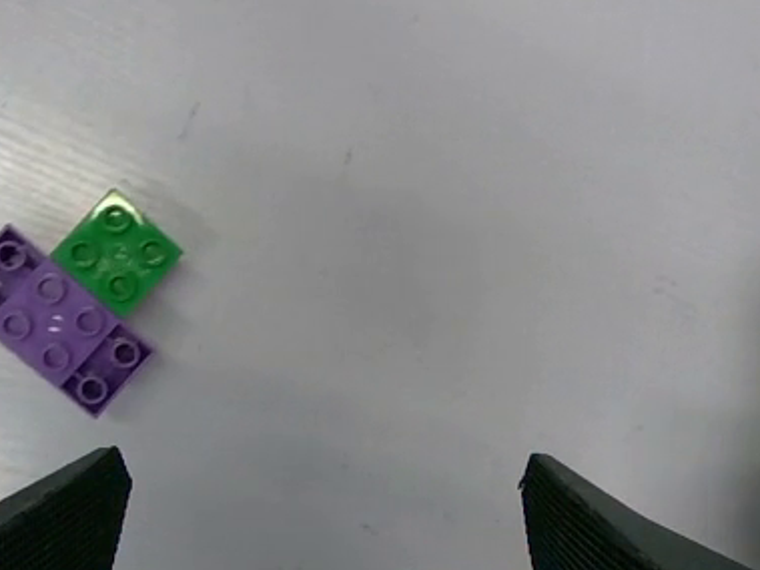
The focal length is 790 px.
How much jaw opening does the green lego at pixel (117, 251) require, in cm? 3.1
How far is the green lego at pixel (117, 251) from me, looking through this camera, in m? 0.264
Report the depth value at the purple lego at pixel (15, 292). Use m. 0.257
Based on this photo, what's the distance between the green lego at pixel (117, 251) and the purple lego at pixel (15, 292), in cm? 3.5
